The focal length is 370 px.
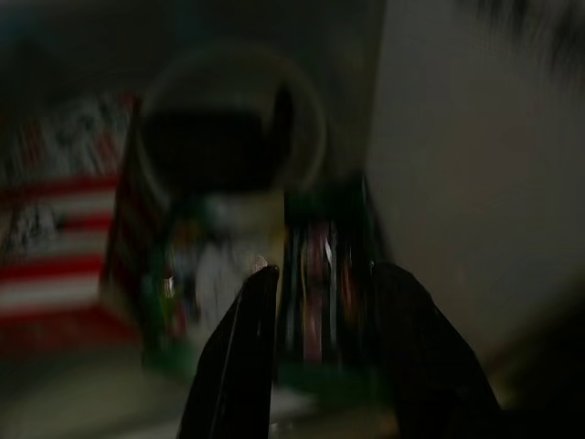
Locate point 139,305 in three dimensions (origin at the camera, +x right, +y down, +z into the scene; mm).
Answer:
(-108, 62, 257)

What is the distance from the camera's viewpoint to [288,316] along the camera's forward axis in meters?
0.260

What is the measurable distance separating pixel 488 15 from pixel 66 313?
25.7 centimetres

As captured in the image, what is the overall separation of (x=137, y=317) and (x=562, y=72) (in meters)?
0.265

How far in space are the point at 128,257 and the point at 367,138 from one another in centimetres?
18.3

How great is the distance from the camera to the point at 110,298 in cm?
23.4

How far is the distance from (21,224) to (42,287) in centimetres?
5.6

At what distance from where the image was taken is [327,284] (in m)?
0.268

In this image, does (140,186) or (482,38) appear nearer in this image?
(482,38)

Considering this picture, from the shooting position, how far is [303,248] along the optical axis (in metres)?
0.281

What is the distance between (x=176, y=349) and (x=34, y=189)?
159 millimetres

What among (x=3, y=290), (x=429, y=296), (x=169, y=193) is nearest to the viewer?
(x=429, y=296)

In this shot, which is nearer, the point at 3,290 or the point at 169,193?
the point at 3,290

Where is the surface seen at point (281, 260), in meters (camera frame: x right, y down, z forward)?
(-0.008, 0.032, 0.275)

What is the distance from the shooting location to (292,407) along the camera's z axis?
0.248 metres

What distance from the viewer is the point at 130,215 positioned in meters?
0.274

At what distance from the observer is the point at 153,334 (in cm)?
25.2

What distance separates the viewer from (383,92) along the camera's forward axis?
175 millimetres

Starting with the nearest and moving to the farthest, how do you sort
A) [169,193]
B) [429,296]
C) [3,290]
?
[429,296] < [3,290] < [169,193]

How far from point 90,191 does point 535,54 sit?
10.87 inches

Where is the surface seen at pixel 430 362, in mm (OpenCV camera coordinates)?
(27, 28, 72)

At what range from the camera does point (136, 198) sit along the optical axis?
0.287 m
